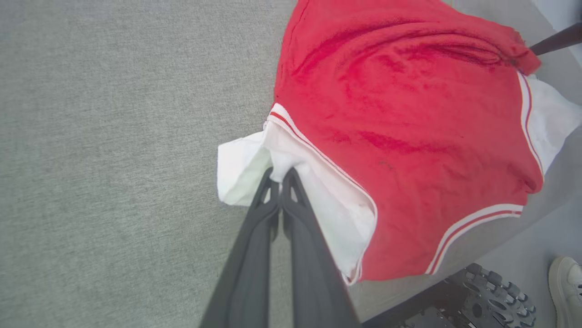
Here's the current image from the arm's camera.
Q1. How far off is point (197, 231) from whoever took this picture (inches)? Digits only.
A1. 6.3

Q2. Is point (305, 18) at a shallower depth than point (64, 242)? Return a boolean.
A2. false

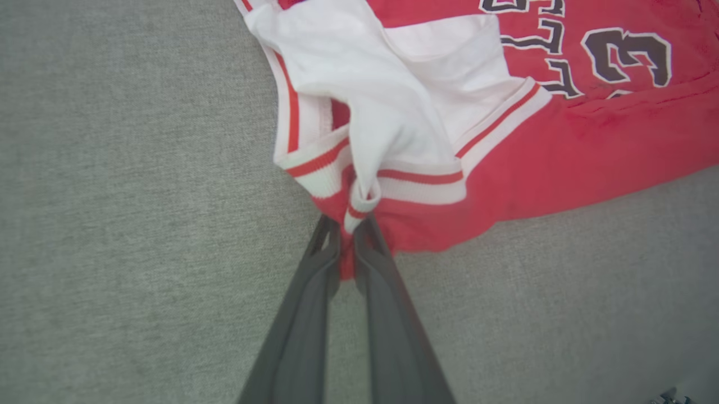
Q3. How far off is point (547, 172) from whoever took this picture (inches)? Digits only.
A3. 5.8

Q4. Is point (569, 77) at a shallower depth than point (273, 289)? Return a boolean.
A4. false

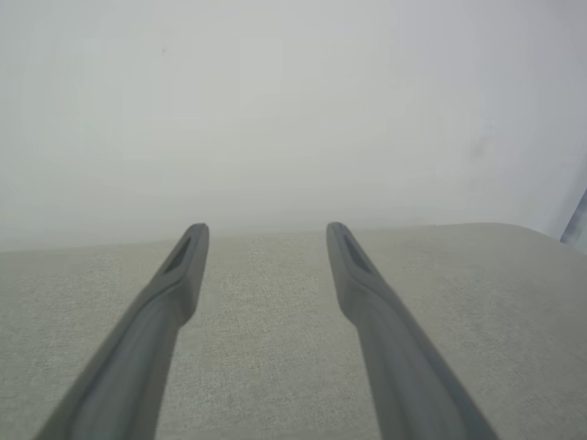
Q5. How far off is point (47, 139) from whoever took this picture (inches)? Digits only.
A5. 18.8

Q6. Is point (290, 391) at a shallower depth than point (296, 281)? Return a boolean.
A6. true

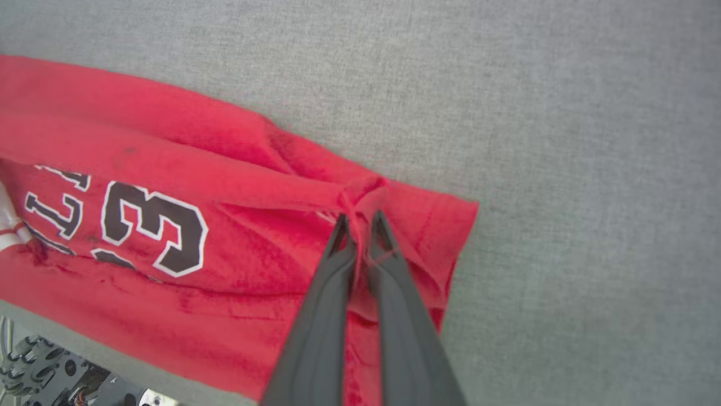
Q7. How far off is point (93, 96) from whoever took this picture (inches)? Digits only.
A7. 7.0

